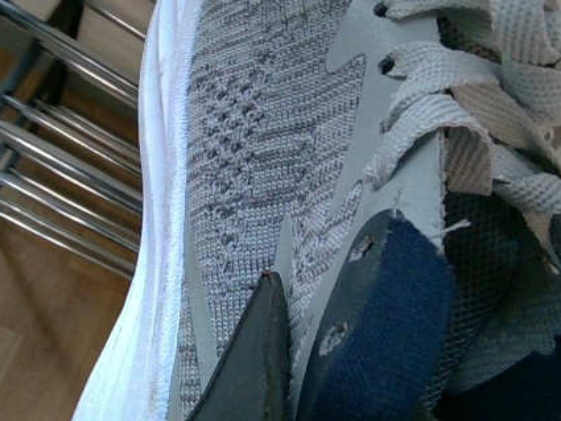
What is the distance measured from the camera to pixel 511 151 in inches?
3.60

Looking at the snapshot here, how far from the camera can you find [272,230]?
0.102m

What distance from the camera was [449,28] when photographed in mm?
103

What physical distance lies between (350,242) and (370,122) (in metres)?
0.024

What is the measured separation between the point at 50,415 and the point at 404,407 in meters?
0.730

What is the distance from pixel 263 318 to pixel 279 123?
0.149 ft

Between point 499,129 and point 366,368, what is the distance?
0.048 metres

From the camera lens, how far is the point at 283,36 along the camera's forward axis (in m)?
0.116

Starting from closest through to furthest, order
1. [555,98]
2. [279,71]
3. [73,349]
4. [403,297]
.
[403,297], [555,98], [279,71], [73,349]

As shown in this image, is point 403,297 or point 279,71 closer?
point 403,297

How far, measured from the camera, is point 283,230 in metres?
0.101

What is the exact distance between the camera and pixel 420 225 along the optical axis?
0.074 metres

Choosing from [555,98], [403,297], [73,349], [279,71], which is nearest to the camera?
[403,297]

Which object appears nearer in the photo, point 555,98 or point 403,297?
point 403,297

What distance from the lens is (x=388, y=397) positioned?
0.064m

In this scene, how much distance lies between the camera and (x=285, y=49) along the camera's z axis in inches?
4.53

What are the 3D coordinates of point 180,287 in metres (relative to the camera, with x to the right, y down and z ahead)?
(-0.021, 0.016, 0.108)

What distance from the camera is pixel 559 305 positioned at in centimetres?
10.0

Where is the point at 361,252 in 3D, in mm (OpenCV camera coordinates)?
(11, 6, 76)

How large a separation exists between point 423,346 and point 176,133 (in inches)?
2.97

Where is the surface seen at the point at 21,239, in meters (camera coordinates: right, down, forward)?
(-0.347, 0.039, 0.683)

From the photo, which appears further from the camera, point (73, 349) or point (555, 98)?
point (73, 349)

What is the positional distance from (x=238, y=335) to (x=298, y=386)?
0.011 m
